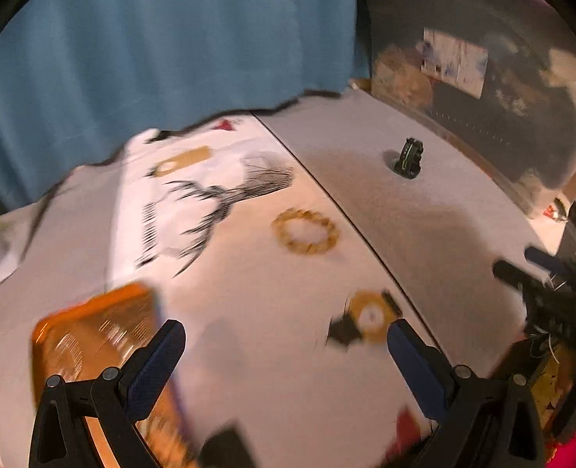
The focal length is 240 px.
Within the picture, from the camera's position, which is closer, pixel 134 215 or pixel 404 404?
pixel 404 404

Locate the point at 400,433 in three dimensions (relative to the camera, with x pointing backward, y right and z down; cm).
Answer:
(-13.7, 10.0, 17.2)

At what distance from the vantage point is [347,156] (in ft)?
1.27

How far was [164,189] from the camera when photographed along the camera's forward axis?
0.35 metres

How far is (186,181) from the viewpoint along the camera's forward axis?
364 millimetres

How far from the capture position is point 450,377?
0.189 ft

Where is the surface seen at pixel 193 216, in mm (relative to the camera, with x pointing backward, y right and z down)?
(-310, -129, -25)

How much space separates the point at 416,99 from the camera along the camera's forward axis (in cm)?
46.4

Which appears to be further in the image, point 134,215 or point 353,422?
point 134,215

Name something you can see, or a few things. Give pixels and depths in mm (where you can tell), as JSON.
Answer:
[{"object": "large clear storage bin", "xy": [482, 83]}, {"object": "blue curtain", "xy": [151, 64], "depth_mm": 327}, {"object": "gold beaded bracelet", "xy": [305, 231]}, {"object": "dark bracelet", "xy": [408, 158]}, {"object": "orange tray", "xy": [92, 344], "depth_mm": 191}, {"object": "white printed cloth", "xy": [194, 204], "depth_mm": 325}]

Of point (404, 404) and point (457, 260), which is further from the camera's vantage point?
point (457, 260)

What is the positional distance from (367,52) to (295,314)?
712 millimetres

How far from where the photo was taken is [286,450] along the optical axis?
138 mm

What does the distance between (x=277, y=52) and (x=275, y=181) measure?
30.1 centimetres

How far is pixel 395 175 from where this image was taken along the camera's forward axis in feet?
1.16

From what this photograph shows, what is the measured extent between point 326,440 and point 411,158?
366 millimetres

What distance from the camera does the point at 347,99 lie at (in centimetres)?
57.3

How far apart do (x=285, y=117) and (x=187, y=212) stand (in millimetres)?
327
